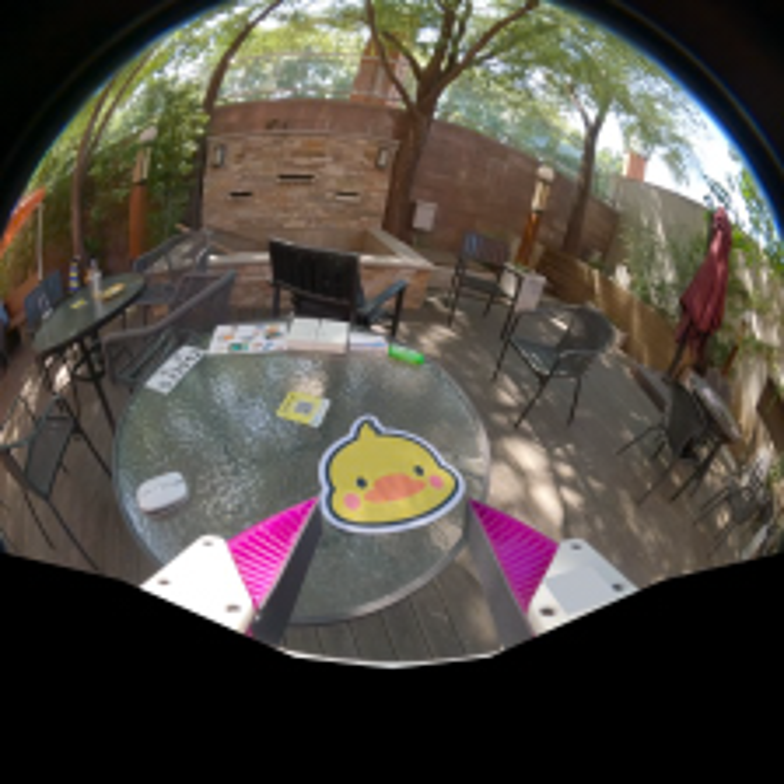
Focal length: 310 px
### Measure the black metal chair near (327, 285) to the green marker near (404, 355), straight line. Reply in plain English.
Straight-line distance, the black metal chair near (327, 285) to the green marker near (404, 355): 63.4 centimeters.

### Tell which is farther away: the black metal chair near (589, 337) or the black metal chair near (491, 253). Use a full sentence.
Of the black metal chair near (589, 337) and the black metal chair near (491, 253), the more remote from the camera is the black metal chair near (491, 253).

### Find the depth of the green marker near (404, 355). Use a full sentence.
The green marker near (404, 355) sits 79.2 centimeters from the camera.

